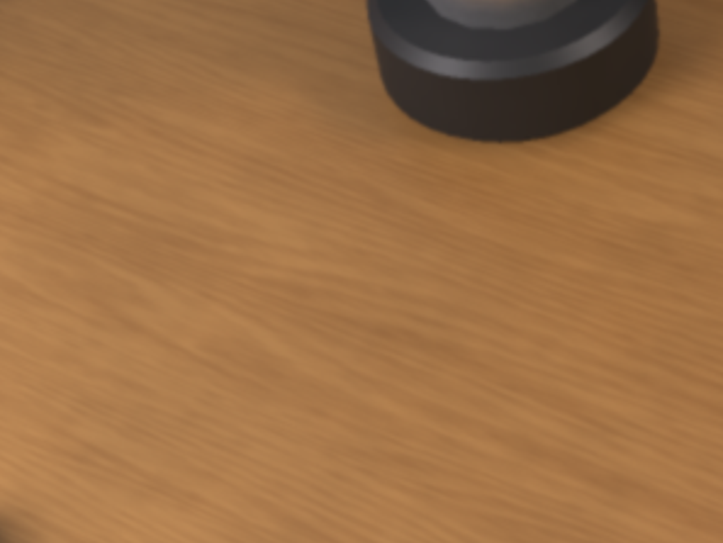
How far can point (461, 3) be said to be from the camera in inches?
28.32

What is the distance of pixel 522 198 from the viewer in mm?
714

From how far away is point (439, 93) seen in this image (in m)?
0.723

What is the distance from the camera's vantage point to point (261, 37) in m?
0.797
